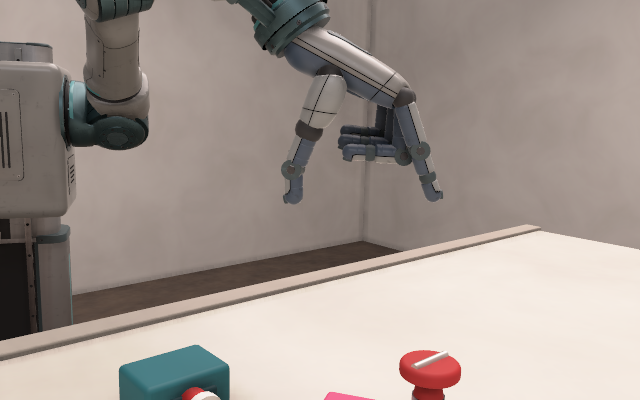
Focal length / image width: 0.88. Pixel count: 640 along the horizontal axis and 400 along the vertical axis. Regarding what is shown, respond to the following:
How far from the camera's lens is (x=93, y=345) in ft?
2.135

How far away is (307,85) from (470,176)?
1.260 meters

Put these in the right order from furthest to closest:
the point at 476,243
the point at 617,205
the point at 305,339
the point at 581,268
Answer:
the point at 617,205 > the point at 476,243 > the point at 581,268 > the point at 305,339

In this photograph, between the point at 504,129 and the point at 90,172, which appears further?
the point at 504,129

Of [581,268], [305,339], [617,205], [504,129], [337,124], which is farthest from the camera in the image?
[337,124]

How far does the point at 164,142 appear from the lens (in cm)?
326.4

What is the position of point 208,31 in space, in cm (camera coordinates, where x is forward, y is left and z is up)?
(335.1, 66.1, 99.8)

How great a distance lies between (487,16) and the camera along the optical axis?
137.15 inches

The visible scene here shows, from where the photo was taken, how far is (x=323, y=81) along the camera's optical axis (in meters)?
0.430

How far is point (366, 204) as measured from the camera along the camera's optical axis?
441.0 centimetres

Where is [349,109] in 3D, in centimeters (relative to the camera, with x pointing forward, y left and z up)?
(419.2, -21.9, 67.1)

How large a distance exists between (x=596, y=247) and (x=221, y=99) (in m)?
2.664

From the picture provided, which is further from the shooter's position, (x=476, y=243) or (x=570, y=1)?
(x=570, y=1)

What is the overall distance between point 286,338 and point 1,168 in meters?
0.528

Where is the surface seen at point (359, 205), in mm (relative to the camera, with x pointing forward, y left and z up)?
(4403, -308, -43)

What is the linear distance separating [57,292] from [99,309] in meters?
1.872

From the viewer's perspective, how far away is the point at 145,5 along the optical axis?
72.3 centimetres

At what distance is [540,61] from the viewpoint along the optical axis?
10.676 ft

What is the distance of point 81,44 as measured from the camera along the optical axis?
9.489ft

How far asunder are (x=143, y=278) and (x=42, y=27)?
1442 millimetres

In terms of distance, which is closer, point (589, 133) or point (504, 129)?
point (589, 133)

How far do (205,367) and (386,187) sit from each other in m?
3.798

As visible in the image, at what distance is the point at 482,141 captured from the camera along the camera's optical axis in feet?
11.764
